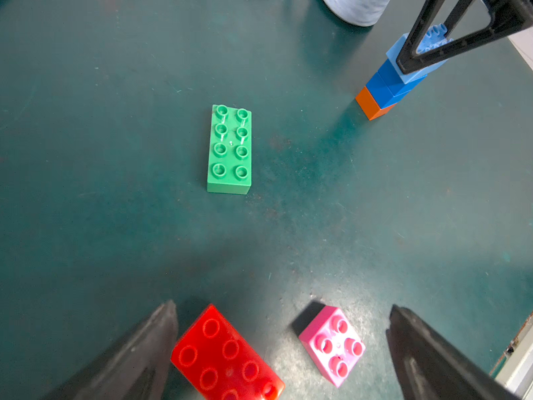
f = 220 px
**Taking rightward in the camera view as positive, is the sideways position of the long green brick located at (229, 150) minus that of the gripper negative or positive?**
negative

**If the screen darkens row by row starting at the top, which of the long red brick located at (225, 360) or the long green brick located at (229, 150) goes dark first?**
the long green brick

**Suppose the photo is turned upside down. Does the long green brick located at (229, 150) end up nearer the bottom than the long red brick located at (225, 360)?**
yes

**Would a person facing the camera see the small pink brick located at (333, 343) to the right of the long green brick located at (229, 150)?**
no

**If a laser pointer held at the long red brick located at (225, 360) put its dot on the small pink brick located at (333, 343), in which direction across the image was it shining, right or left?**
right

